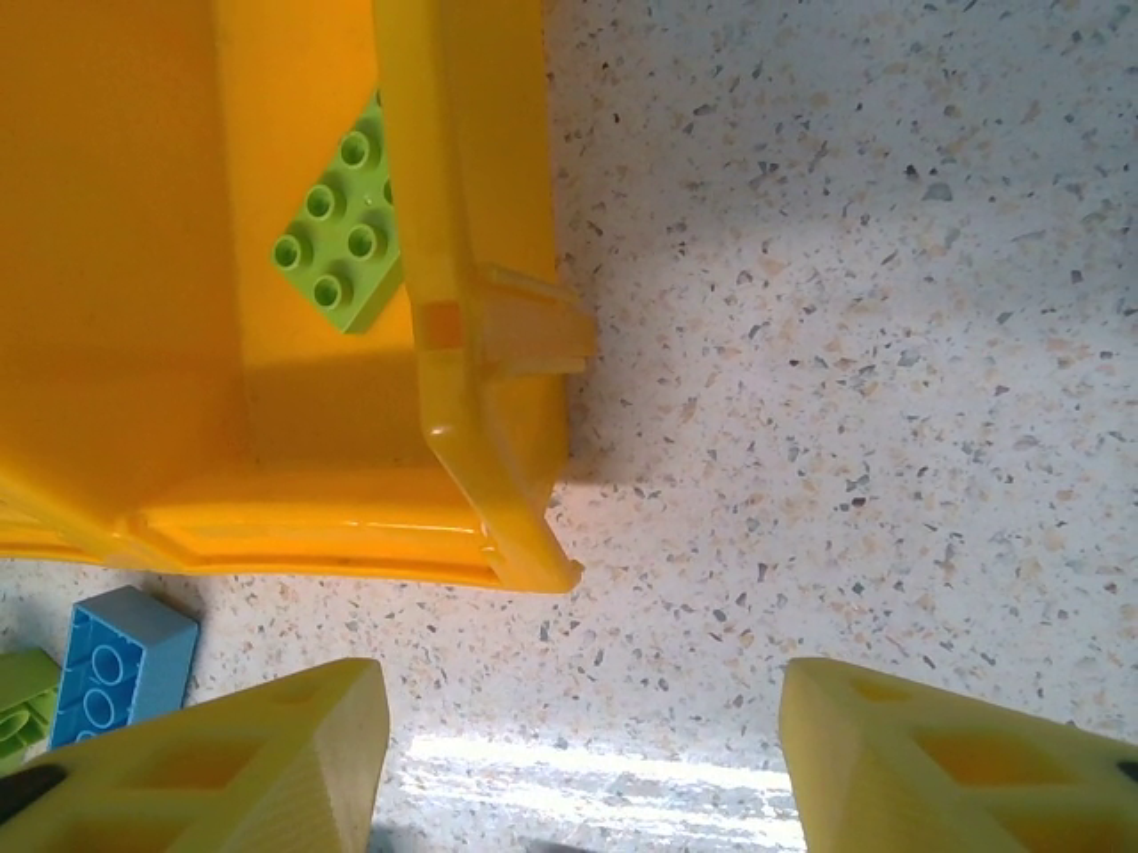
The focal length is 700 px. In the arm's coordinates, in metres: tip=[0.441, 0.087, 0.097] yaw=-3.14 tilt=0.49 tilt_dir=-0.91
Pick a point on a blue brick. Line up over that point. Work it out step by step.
Blue brick: at (116, 661)
Spot straight below the gripper: (686, 548)
Offset right in the image: about -0.180 m
Offset up in the image: about -0.046 m
Image right, in the arm's axes = (cos(yaw), sin(yaw)) = (cos(-3.14), sin(-3.14)) = (-1.000, -0.002)
Image up, in the arm's axes = (-sin(yaw), cos(yaw)) = (0.002, -1.000)
Move = offset right * image right + offset up * image up = -0.180 * (-1.000, -0.002) + (-0.046) * (0.002, -1.000) = (0.180, 0.046) m
New position = tip + move = (0.441, 0.087) + (0.180, 0.046) = (0.621, 0.133) m
Distance to move = sqrt(0.180^2 + 0.046^2) = 0.186 m
Lined up already (within 0.02 m)? 0.186 >= 0.02, so no
